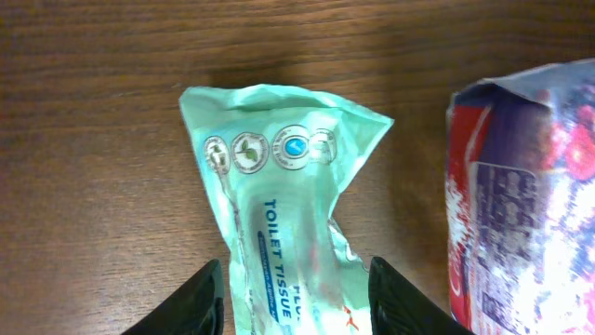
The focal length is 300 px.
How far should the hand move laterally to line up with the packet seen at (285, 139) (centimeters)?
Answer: Around 0.3 centimetres left.
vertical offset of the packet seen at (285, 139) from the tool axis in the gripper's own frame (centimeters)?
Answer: I'd say 3.7 centimetres up.
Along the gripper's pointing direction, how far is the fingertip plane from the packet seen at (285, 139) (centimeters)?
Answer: Approx. 2.2 centimetres.
